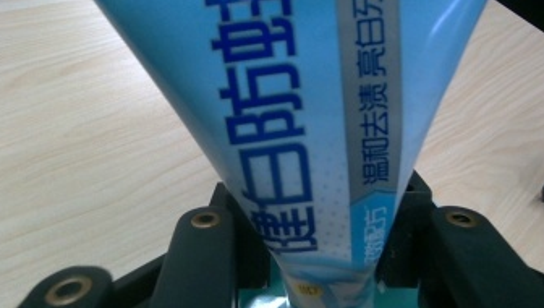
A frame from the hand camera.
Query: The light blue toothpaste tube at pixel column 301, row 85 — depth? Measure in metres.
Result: ~0.049 metres
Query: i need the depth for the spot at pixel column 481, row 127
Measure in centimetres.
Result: ~31.8 centimetres
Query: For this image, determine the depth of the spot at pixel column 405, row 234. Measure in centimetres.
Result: ~7.7 centimetres
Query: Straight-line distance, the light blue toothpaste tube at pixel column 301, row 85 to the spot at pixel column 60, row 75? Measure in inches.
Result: ~11.2 inches
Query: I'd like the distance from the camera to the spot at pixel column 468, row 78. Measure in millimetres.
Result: ~359 millimetres
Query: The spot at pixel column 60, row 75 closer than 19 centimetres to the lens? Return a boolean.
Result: False
